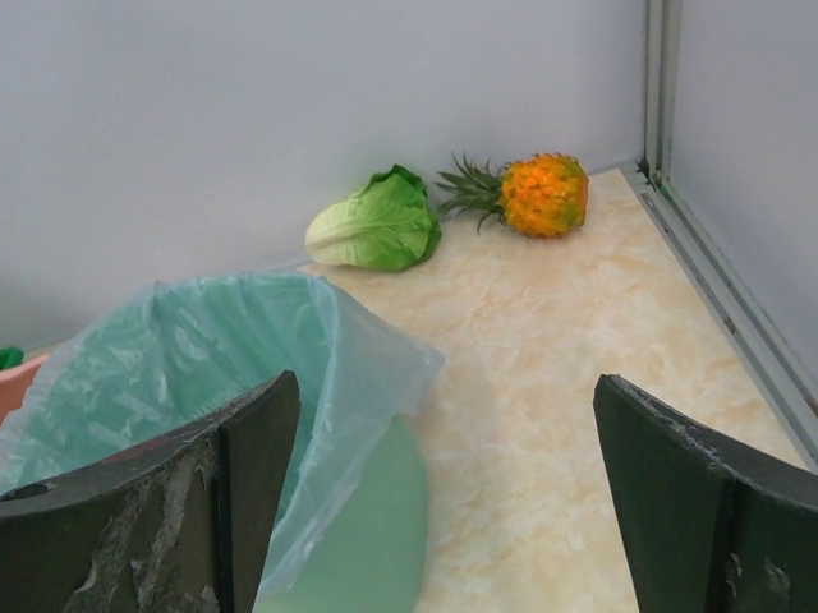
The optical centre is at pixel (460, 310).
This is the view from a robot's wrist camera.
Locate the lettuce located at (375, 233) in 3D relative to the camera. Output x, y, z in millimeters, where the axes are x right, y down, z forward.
(-108, -98, 702)
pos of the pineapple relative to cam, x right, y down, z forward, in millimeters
(86, -135, 649)
